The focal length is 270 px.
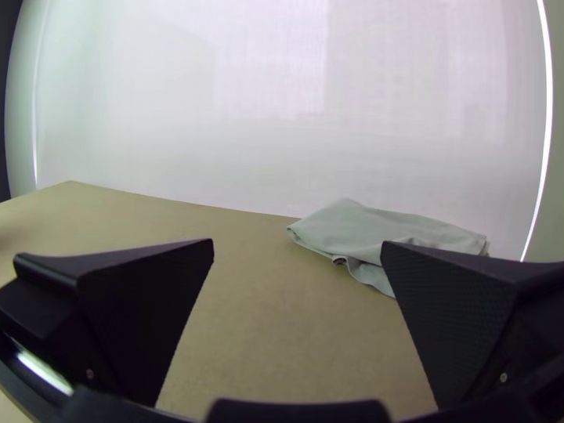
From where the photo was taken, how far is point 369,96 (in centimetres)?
50.0

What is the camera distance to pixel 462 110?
459 millimetres

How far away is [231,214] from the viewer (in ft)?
1.928

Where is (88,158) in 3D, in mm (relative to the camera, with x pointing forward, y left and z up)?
(720, 651, 153)

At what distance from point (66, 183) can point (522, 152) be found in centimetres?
137.1

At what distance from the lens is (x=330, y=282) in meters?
0.352

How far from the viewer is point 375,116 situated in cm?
50.9

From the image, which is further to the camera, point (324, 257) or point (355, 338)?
point (324, 257)

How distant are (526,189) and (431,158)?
0.302 meters

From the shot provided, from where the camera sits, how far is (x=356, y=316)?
28.2 cm

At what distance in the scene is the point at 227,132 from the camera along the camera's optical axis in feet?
1.932

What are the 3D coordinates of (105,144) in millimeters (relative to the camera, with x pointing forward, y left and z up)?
(686, 552, 188)

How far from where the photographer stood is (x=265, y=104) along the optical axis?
0.552 m

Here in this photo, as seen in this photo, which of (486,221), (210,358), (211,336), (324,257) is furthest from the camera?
(486,221)

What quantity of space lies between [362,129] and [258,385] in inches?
19.47

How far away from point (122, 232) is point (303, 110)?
442 mm

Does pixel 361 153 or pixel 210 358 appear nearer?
pixel 210 358
